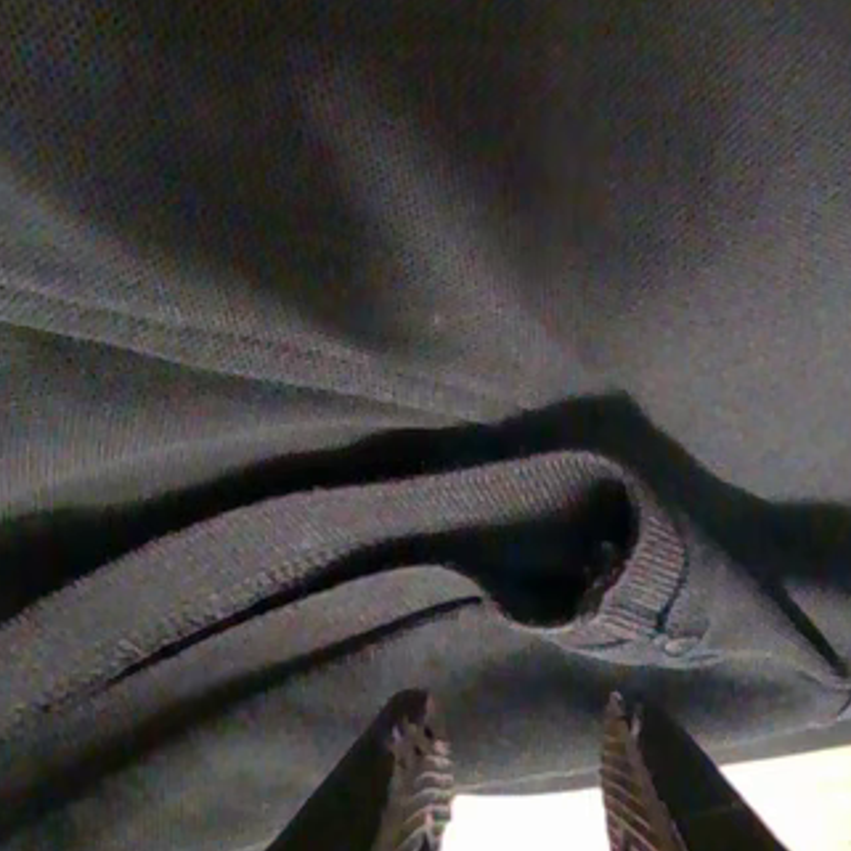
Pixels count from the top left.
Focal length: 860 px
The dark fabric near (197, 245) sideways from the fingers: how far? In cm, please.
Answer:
Left: 4.2 centimeters
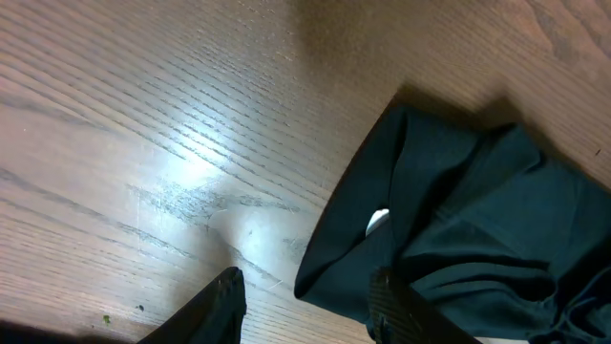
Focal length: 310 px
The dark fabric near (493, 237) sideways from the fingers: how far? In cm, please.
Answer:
Right: 14.3 centimeters
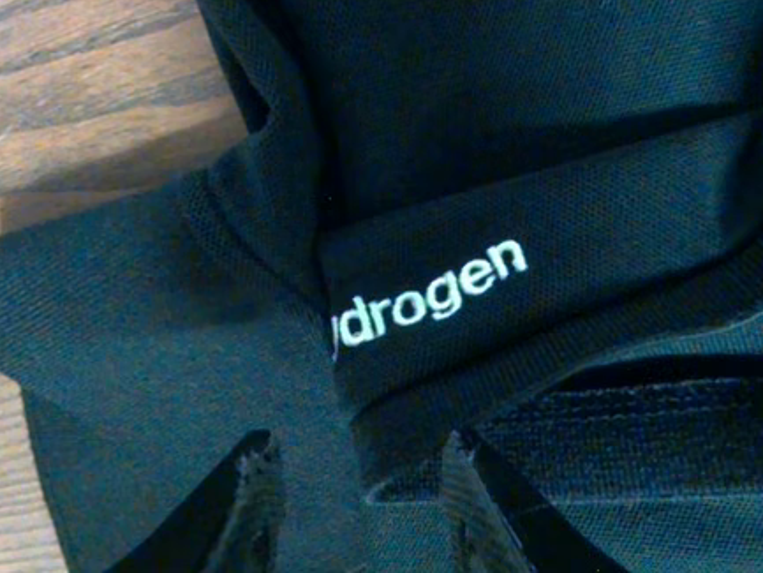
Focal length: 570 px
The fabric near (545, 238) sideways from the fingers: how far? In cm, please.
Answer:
Right: 3.3 centimeters
